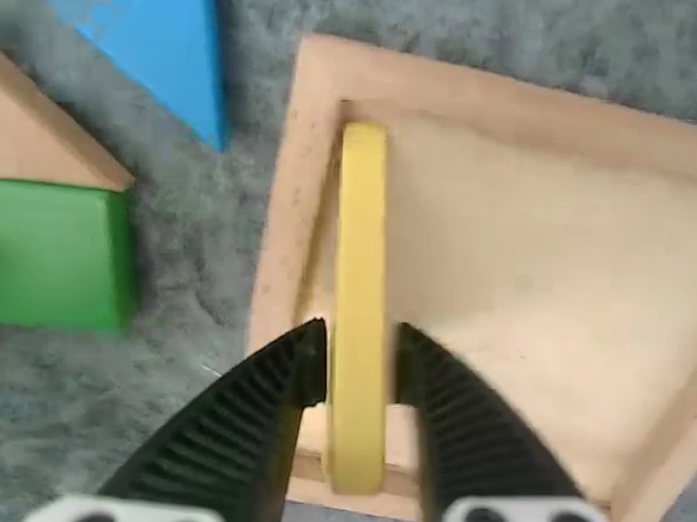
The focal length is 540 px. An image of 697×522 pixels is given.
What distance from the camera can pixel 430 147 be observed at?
0.421 feet

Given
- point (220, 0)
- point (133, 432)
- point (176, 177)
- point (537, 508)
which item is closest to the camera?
point (537, 508)

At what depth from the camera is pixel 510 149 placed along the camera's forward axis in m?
0.13

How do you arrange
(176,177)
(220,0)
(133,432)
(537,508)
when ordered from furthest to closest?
(133,432) > (176,177) > (220,0) > (537,508)

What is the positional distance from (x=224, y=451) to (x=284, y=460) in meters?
0.01

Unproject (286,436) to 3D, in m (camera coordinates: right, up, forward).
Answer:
(-0.011, -0.032, 0.102)

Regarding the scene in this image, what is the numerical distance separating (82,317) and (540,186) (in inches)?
4.87

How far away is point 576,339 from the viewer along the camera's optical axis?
0.15 m

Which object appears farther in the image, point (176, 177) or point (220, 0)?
point (176, 177)

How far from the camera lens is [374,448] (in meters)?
0.11

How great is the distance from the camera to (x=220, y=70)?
0.12 metres

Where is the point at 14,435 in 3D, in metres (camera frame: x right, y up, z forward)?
(-0.104, -0.054, 0.172)

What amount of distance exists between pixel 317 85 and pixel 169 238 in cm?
6.1

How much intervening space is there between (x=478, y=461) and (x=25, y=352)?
13.4 centimetres

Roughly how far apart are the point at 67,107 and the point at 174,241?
0.04m

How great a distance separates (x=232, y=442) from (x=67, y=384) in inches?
3.81

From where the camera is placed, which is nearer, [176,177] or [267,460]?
[267,460]

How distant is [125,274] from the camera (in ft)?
0.48

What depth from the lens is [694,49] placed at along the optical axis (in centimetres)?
11.3

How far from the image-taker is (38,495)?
18.7cm

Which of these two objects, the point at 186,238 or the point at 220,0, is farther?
the point at 186,238

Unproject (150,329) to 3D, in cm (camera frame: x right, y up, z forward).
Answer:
(-5.7, -2.0, 15.8)

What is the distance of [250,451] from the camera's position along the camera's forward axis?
9.0 centimetres
